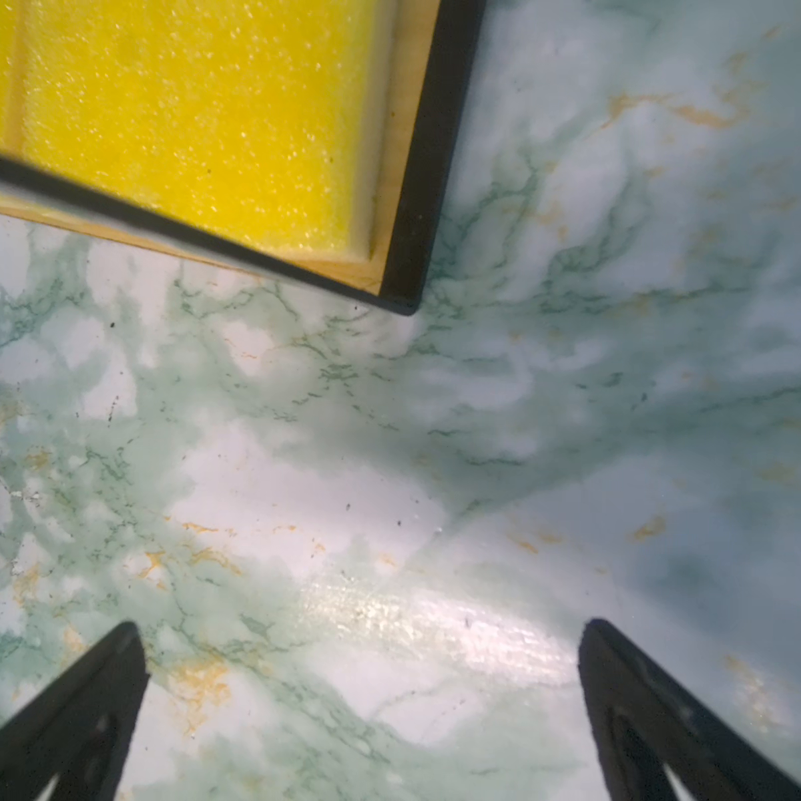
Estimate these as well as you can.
Prompt: How far away along the pointing direction is the yellow sponge at <206, 107> from the gripper fingertips (inches)?
Response: 3.3in

Prompt: How much left-right adjustment before the fingers are lined up with the yellow sponge at <206, 107> (inches)?
Response: 1.6in to the left

Prompt: Relative to the claw's center line in the wrist camera, how far up or down is the yellow sponge at <206, 107> (inches)?
Response: 3.8in up

